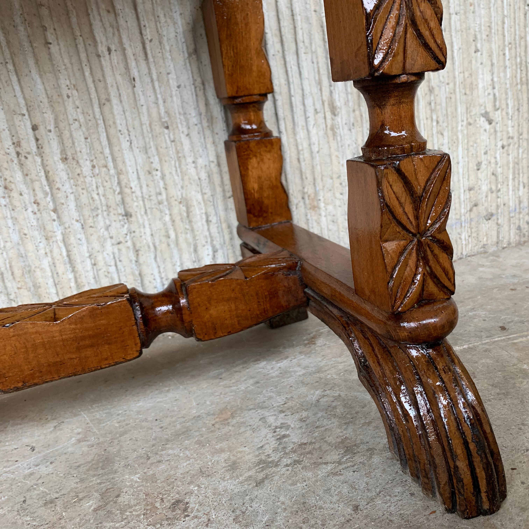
the fluted carved foot @ [426, 413] depth from viewpoint: 53 cm
measured distance the fluted carved foot @ [426, 413] to the square carved block @ [401, 229]: 12 cm
the square carved block @ [401, 229] depth: 52 cm
measured depth of the spot at [445, 396]: 53 cm
3D distance between the spot at [149, 399] and the spot at [409, 238]: 30 cm
distance camera to the spot at [149, 399]: 72 cm
measured depth of the spot at [409, 238]: 52 cm
